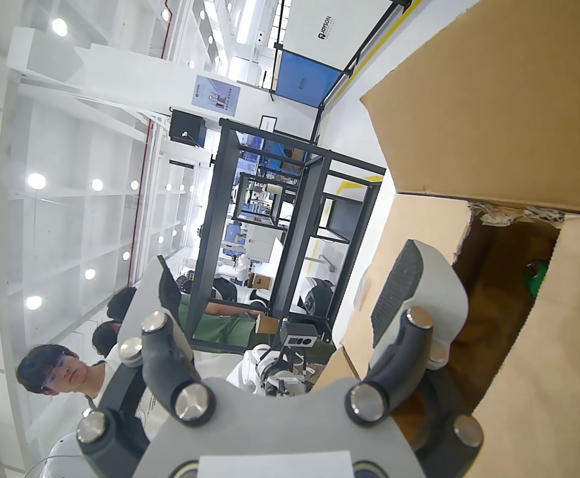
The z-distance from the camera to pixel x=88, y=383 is 34.8 inches.
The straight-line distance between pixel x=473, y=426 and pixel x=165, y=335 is 3.7 inches.
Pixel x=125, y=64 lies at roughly 130.8 inches from the camera.
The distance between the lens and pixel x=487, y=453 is 5.0 inches.
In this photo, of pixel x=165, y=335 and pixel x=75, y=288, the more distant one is pixel x=75, y=288.
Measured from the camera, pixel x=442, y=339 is 3.0 inches away.
